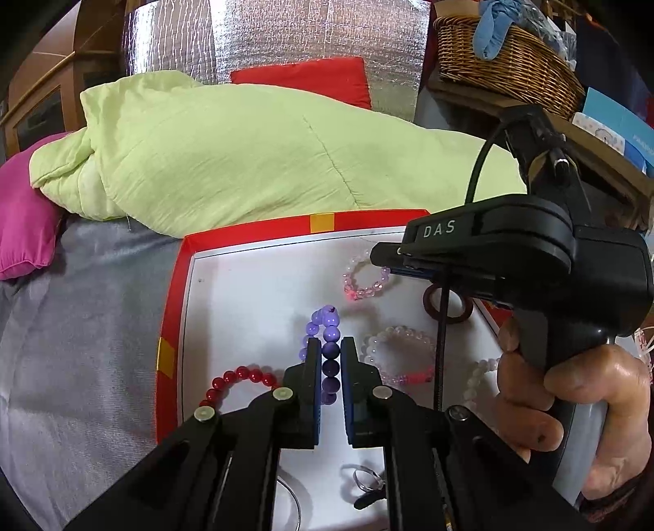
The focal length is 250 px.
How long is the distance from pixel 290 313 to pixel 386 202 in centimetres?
17.5

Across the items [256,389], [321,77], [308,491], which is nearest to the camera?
[308,491]

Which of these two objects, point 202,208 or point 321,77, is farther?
point 321,77

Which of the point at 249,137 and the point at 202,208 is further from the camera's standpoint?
the point at 202,208

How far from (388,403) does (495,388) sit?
0.452 feet

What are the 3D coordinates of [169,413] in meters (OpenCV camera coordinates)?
(-0.100, 0.085, 0.120)

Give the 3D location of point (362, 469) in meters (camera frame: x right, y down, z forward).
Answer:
(0.021, 0.112, 0.116)

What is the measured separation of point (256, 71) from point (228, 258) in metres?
0.68

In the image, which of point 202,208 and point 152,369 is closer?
point 152,369

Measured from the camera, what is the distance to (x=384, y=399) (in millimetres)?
75

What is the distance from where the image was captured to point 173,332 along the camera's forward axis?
15.9 centimetres

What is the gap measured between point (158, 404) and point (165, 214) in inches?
7.74

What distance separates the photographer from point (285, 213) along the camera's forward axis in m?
0.26

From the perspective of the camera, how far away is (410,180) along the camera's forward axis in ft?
0.89

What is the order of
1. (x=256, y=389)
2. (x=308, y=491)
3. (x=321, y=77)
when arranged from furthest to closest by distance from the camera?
(x=321, y=77), (x=256, y=389), (x=308, y=491)

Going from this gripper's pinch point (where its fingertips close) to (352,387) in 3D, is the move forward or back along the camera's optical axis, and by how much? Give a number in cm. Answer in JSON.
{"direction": "back", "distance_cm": 4.6}

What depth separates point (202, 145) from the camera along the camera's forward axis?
7.85 inches

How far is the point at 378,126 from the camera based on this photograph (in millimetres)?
258

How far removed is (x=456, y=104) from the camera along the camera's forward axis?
708mm

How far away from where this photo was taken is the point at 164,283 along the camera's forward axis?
8.50 inches

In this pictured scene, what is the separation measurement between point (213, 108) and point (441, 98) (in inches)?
33.48

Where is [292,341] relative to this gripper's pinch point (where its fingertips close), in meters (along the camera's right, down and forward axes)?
(-0.024, 0.010, 0.047)

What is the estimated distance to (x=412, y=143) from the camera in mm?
268

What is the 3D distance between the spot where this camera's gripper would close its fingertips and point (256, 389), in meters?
0.06

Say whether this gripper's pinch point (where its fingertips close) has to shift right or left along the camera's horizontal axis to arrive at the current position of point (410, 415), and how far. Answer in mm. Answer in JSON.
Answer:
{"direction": "right", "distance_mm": 26}

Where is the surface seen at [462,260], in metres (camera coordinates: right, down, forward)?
(0.057, -0.008, 0.095)

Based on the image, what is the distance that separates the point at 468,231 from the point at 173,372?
0.19 meters
